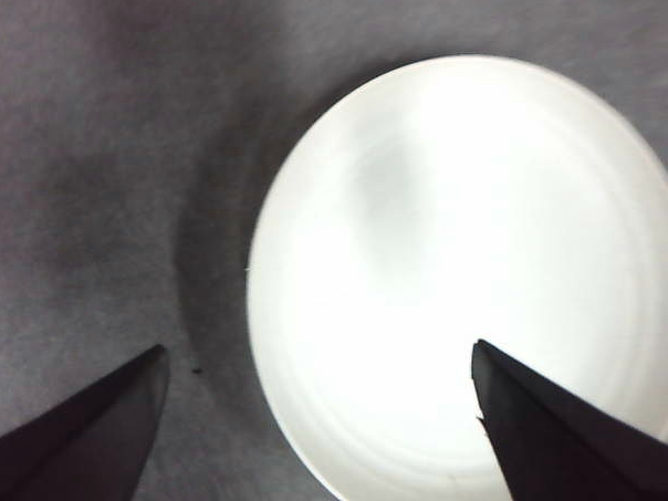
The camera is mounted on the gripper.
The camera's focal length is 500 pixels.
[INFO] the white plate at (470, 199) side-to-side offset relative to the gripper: 2.7 in to the right
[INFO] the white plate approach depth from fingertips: 4.9 in
